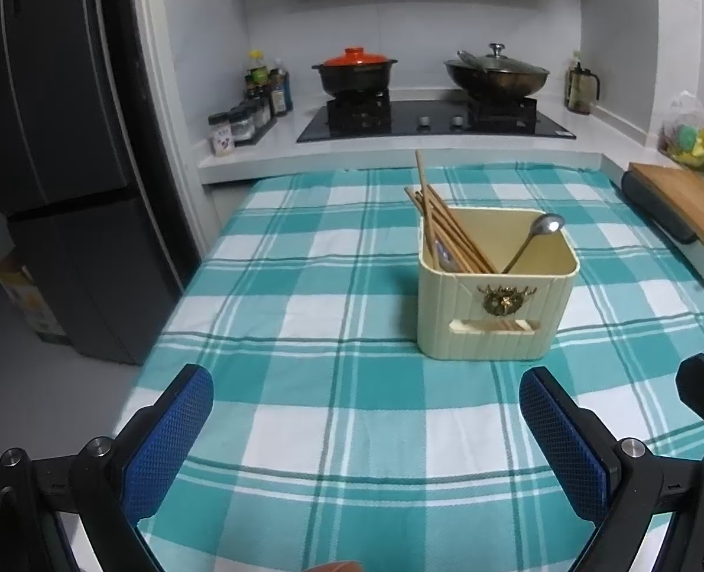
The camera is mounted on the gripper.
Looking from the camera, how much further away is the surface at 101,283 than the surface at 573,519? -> approximately 32.3 inches
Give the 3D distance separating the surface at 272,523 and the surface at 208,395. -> approximately 9.4 inches
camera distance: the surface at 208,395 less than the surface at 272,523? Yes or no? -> yes
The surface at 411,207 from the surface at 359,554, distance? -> approximately 22.6 inches
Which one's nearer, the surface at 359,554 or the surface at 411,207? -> the surface at 359,554
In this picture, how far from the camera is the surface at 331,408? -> approximately 14.3 inches
